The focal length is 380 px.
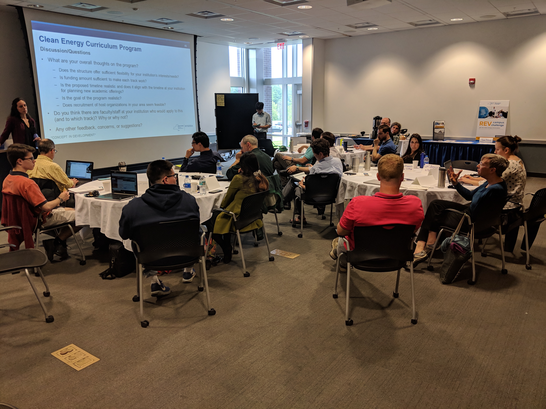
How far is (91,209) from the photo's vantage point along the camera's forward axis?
3.72m

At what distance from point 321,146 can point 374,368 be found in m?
2.93

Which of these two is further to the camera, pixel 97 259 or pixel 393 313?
pixel 97 259

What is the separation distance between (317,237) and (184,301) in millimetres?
2177

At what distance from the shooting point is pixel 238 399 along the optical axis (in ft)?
7.03

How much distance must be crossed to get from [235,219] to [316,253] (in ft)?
3.88

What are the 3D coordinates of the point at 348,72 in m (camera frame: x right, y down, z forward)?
(2.10, -3.66, 10.62)

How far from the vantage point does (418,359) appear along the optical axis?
247 centimetres

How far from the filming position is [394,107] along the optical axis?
10.0 metres

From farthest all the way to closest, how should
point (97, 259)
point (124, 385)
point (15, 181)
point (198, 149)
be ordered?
point (198, 149)
point (97, 259)
point (15, 181)
point (124, 385)

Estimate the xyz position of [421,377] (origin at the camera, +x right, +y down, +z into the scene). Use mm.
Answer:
(888, 1039, 2297)

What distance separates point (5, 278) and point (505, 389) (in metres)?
4.25

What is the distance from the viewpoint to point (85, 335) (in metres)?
2.78

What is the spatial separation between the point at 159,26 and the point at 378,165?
7574 millimetres

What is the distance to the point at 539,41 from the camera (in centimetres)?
797

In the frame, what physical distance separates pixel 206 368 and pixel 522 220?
3461 millimetres

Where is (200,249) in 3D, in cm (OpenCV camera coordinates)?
(-56, 34, 295)

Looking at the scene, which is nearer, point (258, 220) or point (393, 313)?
point (393, 313)

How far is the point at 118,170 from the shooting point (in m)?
4.71

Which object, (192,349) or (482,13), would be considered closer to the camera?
(192,349)

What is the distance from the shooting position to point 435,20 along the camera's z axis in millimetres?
8250

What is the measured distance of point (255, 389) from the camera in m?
2.22

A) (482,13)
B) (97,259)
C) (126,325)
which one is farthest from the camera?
(482,13)
